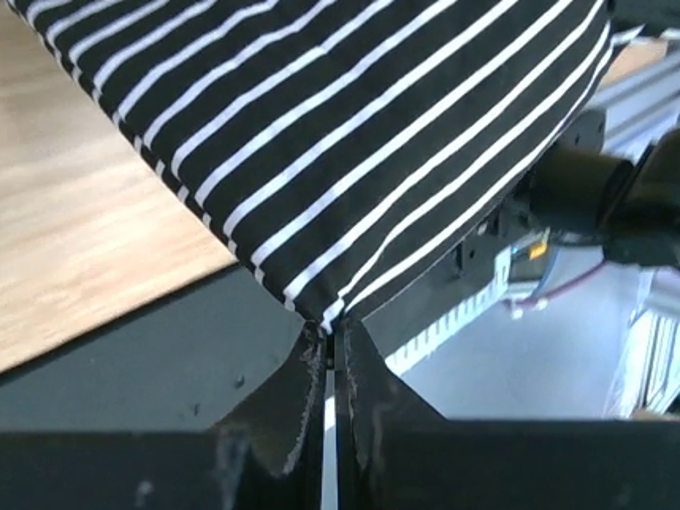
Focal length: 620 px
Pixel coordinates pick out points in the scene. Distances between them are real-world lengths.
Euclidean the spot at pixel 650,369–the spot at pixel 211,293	0.751 meters
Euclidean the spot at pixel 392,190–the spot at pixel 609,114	0.454 meters
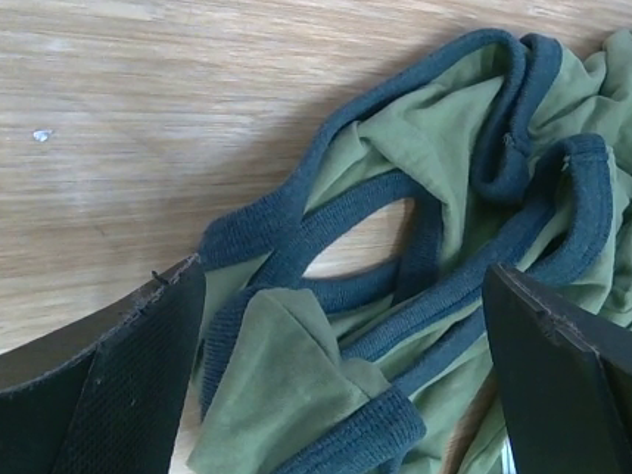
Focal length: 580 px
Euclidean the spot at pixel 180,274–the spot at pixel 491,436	0.209 meters
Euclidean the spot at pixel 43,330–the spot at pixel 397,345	0.126 meters
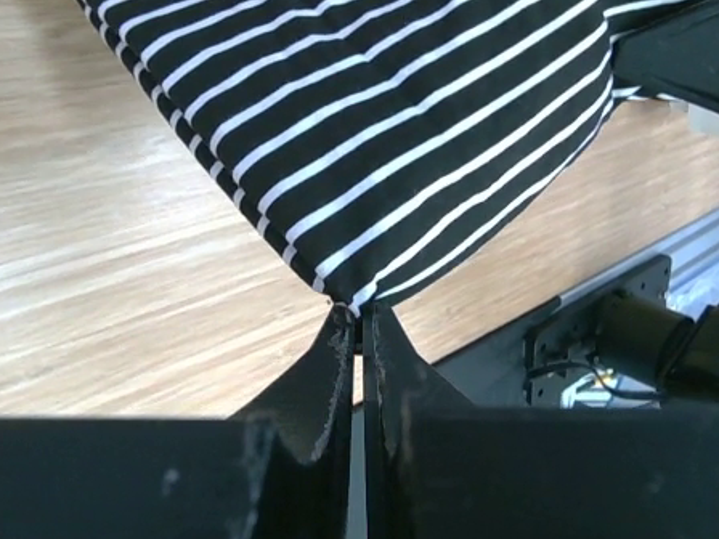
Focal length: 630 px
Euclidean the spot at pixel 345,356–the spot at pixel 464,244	0.069 meters
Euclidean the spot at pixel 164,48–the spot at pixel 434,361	0.293 meters
